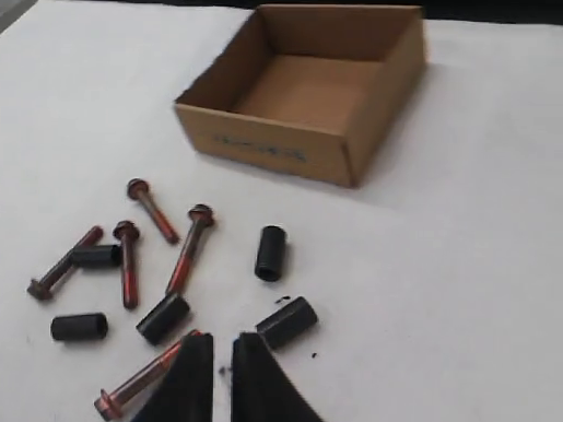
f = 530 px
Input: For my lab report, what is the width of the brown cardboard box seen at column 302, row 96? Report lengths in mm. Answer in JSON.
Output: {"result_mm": 167}
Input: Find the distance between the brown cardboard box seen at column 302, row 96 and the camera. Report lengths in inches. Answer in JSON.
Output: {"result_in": 18}
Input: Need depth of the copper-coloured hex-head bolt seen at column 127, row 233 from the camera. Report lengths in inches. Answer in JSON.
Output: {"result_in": 16}
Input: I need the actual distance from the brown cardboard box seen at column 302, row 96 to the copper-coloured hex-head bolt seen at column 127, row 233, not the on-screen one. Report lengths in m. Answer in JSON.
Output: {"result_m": 0.19}
